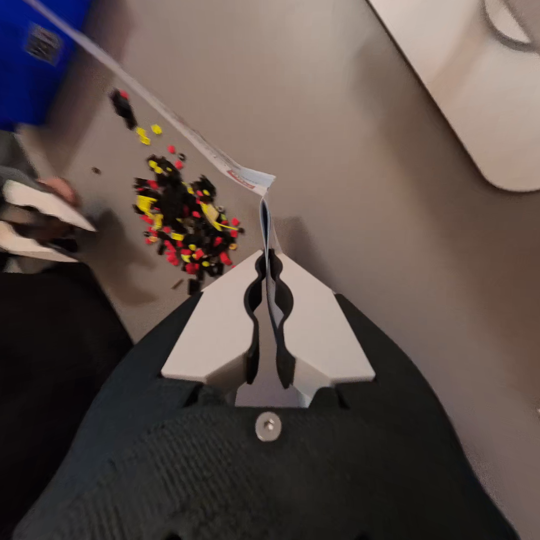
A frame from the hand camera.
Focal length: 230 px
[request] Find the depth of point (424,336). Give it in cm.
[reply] 21.4 centimeters
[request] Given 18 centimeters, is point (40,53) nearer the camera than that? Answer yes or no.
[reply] no
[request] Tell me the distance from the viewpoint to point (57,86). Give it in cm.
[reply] 34.2 centimeters
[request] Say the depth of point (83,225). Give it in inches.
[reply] 10.5 inches
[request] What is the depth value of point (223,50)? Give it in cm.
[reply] 23.2 centimeters
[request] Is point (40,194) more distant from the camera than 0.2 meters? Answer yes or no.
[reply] yes
